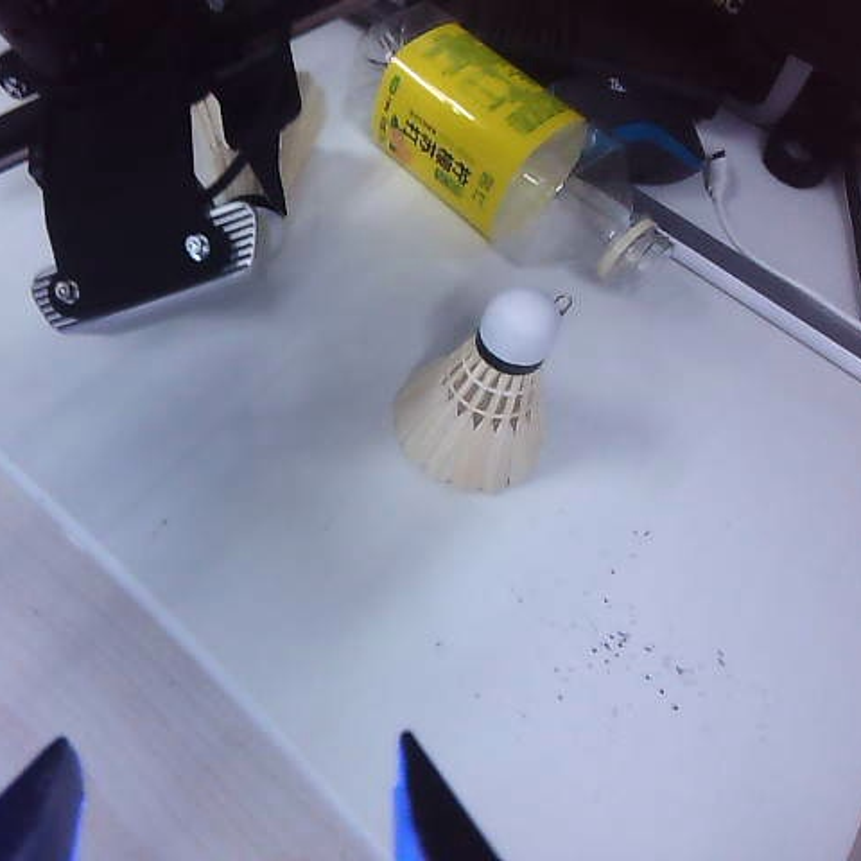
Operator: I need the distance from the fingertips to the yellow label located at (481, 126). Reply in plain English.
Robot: Around 12.9 in, I'd say.
